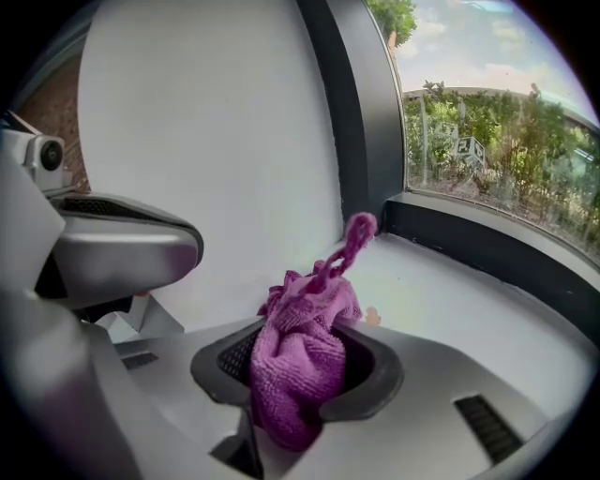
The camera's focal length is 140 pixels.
Taking depth into account, the purple cloth at (310, 313) and the surface at (280, 198) are eleven centimetres apart.
Straight-line distance, the surface at (420, 273) to the surface at (277, 202): seventeen centimetres.
The purple cloth at (310, 313) has a depth from the camera of seven centimetres.
From the lens, the surface at (277, 202) is about fourteen centimetres away.
From the lens, the surface at (413, 195) is about eighteen centimetres away.
The surface at (246, 151) has a depth from the camera of eleven centimetres.
